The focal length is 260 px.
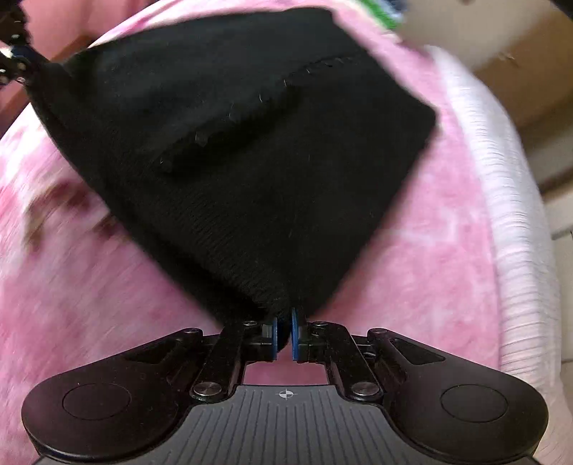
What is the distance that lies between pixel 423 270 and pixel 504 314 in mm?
297

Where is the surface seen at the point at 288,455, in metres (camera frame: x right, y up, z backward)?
(0.002, -0.037, -0.040)

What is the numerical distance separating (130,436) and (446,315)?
35.7 cm

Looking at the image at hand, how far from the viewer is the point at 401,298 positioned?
25.9cm

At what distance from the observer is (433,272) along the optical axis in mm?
304

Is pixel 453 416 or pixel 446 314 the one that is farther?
pixel 446 314

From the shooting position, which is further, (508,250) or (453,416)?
(508,250)

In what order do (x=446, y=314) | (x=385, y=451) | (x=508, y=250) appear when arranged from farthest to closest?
1. (x=508, y=250)
2. (x=446, y=314)
3. (x=385, y=451)

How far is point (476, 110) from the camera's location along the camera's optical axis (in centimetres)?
62.2

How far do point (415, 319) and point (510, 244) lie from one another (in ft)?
1.281

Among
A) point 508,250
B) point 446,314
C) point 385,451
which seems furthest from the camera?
point 508,250

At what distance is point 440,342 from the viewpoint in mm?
273

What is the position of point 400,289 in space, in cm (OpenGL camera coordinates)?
(12.7, -3.7, -26.1)

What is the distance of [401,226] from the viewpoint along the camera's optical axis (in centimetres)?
29.7

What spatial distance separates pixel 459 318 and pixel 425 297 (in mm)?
95

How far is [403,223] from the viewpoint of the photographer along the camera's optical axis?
30.2 centimetres

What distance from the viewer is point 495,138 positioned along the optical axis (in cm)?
57.3

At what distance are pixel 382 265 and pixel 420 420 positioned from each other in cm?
22.9

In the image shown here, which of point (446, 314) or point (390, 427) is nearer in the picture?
point (390, 427)

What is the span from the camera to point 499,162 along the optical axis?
521 millimetres

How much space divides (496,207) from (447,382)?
2.113 feet

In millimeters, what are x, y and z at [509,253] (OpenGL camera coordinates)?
(486, 2, -412)

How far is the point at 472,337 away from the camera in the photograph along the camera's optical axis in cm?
32.0
